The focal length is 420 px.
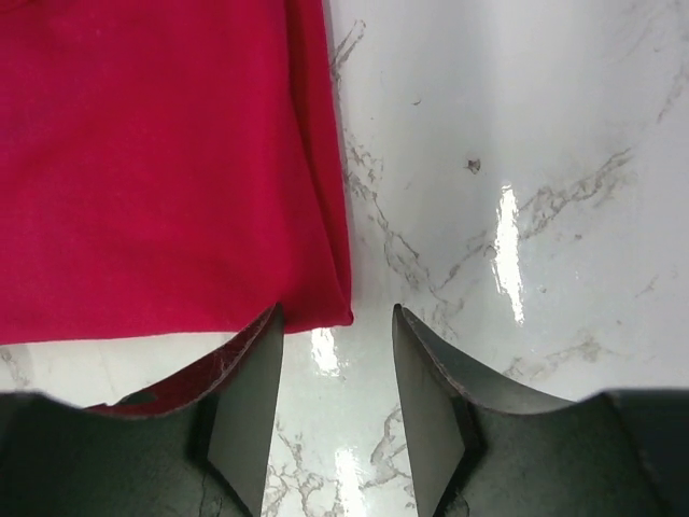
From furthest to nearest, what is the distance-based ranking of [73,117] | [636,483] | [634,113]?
[73,117] > [634,113] > [636,483]

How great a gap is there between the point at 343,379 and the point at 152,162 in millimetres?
112

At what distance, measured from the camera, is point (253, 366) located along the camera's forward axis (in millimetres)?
98

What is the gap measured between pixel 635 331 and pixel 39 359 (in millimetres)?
262

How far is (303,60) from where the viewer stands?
0.443ft

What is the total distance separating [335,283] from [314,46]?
3.11 inches

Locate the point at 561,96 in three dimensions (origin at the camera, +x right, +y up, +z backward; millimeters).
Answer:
(67, 50, -128)

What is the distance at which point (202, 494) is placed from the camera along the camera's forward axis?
0.068 metres

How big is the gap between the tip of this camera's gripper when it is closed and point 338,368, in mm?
33

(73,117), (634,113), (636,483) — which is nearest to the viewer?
(636,483)

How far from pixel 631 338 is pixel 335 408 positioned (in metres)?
0.113

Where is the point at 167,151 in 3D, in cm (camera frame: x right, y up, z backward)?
(-6.3, 3.9, -15.1)

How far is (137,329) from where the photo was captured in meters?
0.172

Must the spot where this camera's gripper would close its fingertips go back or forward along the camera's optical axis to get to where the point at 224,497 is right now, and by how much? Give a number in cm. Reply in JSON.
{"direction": "back", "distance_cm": 7.4}

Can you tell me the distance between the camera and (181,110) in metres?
0.146

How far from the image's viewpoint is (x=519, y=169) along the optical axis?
136mm

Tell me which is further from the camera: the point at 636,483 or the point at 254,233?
the point at 254,233

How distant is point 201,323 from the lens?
6.52 inches

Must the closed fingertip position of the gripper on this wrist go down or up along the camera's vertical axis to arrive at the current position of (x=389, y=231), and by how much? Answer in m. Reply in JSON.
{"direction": "up", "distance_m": 0.031}

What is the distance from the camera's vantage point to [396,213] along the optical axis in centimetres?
14.9

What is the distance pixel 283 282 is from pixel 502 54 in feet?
0.340

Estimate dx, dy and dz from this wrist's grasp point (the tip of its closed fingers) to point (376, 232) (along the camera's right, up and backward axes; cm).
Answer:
(1.4, 3.1, -0.4)

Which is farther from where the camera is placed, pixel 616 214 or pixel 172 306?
pixel 172 306

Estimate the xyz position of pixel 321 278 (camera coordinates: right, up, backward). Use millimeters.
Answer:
(-8, -7, -150)

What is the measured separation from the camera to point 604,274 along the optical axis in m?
0.139

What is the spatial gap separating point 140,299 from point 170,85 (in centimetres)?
8.2

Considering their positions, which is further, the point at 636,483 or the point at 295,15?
the point at 295,15
